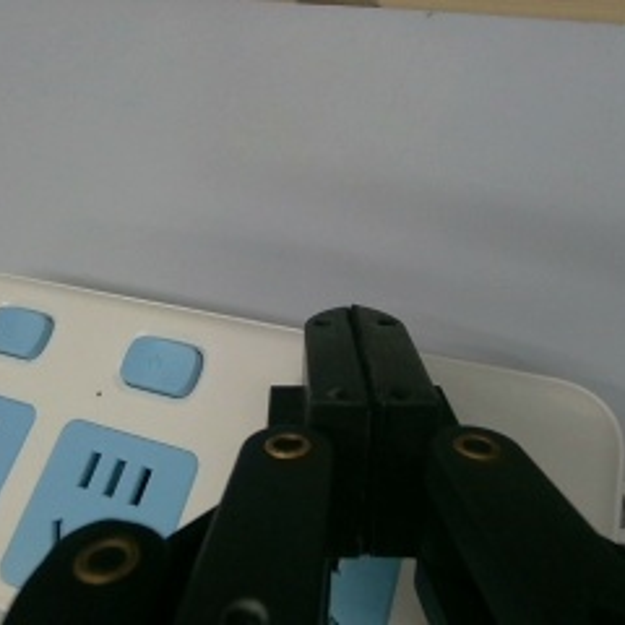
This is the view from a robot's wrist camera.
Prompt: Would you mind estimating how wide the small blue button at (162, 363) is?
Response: 1.2 centimeters

